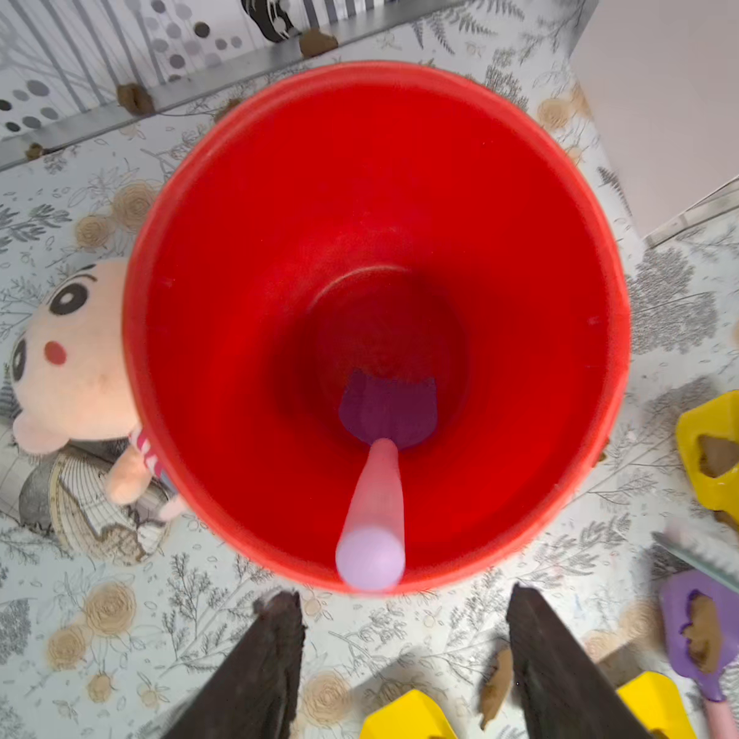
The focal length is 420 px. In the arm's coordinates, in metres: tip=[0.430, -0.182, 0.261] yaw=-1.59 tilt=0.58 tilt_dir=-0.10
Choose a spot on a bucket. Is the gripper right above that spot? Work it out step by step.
Bucket: pixel (249, 223)
Going straight down, the gripper lands at: (384, 469)
Offset right in the picture ≈ -0.070 m
Offset up in the picture ≈ 0.133 m
Picture right, in the arm's axes = (cos(yaw), sin(yaw)) = (cos(-1.59), sin(-1.59)) = (-0.019, -1.000)
Picture up, in the arm's axes = (-sin(yaw), cos(yaw)) = (1.000, -0.019)
Move = offset right × picture right + offset up × picture up = -0.070 × (-0.019, -1.000) + 0.133 × (1.000, -0.019) = (0.134, 0.067) m
Goal = tip + move = (0.430, -0.182) + (0.134, 0.067) = (0.564, -0.115) m
Distance to move = √(0.134² + 0.067²) = 0.150 m
Lined up (within 0.02 m)? 0.150 ≥ 0.02, so no
